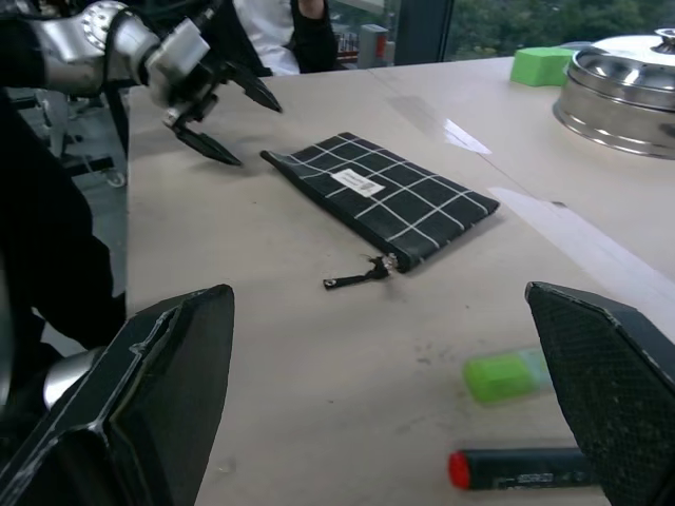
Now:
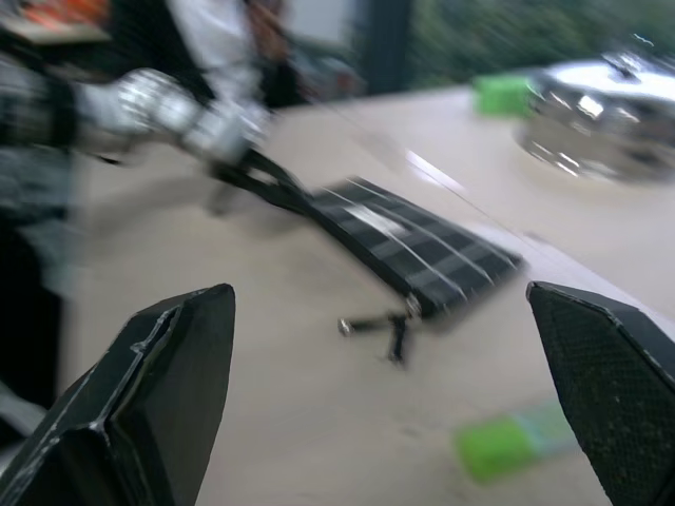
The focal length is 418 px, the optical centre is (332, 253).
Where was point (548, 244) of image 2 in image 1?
[570, 209]
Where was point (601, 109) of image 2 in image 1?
[643, 80]
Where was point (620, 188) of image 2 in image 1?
[653, 162]
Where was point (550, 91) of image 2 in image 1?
[591, 60]
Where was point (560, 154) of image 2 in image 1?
[595, 126]
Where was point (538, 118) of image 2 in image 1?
[576, 89]
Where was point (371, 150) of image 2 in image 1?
[405, 112]
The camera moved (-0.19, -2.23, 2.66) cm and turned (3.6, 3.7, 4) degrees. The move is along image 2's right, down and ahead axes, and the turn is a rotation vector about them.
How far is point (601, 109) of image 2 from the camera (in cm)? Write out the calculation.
Match in image 1: (643, 80)
Lens distortion: small
Corrected for the turn = (643, 80) rotated by (-3.6, -3.7, -4) degrees = (585, 98)
Shift in x = 585 - 601 = -16 px
Pixels from centre = 585 - 332 = 253 px
Depth = (focal length · move right - pixels from centre · move ahead) / shift = (418 · (-0.19) - 253 · 2.66) / (-16) = (-79.42 - 672.98) / (-16) = -752.4 / (-16) = 47.0 cm
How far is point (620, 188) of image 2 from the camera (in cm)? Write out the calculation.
Match in image 1: (653, 162)
Lens distortion: small
Corrected for the turn = (653, 162) rotated by (-3.6, -3.7, -4) degrees = (603, 173)
Shift in x = 603 - 620 = -17 px
Pixels from centre = 603 - 332 = 271 px
Depth = (focal length · move right - pixels from centre · move ahead) / shift = (418 · (-0.19) - 271 · 2.66) / (-17) = (-79.42 - 720.86) / (-17) = -800.28 / (-17) = 47.1 cm
